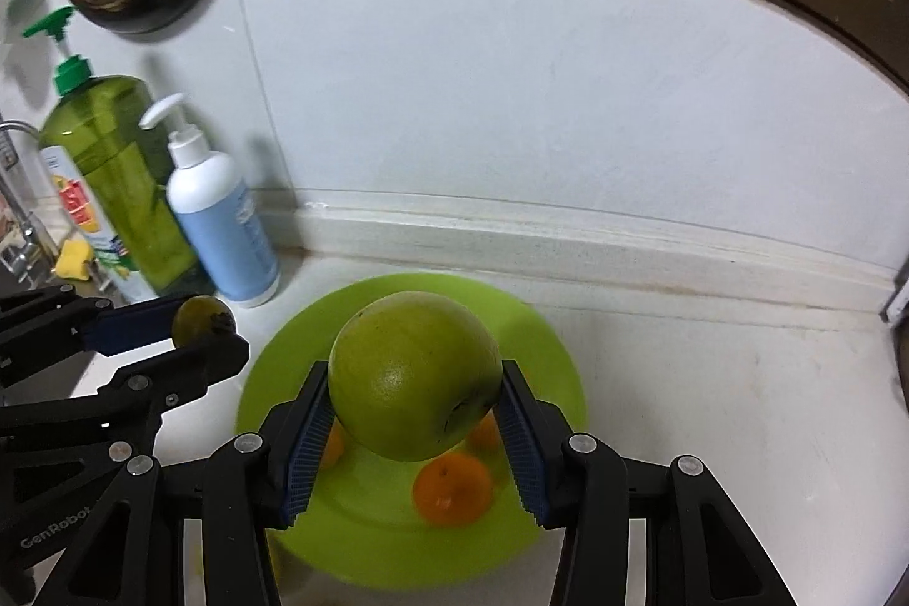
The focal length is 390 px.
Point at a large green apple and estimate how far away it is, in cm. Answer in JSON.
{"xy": [414, 364], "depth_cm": 8.8}
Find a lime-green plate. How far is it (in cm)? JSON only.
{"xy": [362, 530], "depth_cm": 17.6}
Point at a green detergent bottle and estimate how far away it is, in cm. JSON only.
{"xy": [112, 169], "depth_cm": 20.8}
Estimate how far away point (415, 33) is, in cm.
21.3
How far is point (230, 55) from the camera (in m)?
0.246
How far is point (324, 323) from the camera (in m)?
0.278
